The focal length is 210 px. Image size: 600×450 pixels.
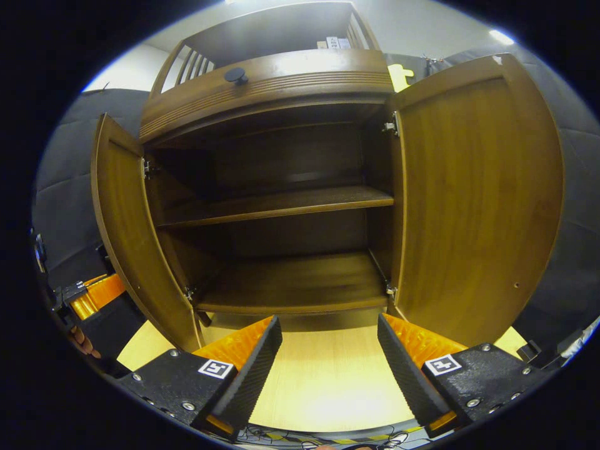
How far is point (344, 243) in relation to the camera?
70.7 centimetres

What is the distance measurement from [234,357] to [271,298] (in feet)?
1.434

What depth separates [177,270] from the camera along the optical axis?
1.468ft

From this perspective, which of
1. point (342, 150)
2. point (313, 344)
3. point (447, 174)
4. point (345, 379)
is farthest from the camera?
point (342, 150)

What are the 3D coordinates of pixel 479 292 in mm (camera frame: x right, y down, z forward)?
(190, 83, 137)

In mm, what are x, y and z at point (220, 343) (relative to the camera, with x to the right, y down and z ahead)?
(-54, 83, 98)

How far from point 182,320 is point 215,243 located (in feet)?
1.076

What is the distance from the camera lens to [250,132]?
56.7 cm

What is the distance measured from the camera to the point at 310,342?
0.429 metres

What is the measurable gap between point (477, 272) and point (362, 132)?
53.3 cm

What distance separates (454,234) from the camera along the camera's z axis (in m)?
0.187

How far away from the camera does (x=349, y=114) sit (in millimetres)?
401

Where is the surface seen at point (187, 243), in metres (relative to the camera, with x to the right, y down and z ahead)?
(-0.325, 0.056, 0.504)

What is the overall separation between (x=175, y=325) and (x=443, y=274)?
23.06 inches

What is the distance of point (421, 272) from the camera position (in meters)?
0.272

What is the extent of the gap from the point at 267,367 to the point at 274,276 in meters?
0.517

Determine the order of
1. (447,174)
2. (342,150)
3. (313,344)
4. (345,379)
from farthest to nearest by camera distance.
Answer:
(342,150) > (313,344) > (345,379) > (447,174)

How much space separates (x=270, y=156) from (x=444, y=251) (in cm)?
58.3

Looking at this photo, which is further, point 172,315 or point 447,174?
point 172,315

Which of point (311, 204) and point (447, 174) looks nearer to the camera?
point (447, 174)

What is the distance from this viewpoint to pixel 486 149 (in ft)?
0.363

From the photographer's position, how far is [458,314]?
0.557ft

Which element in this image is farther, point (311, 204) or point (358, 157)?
point (358, 157)
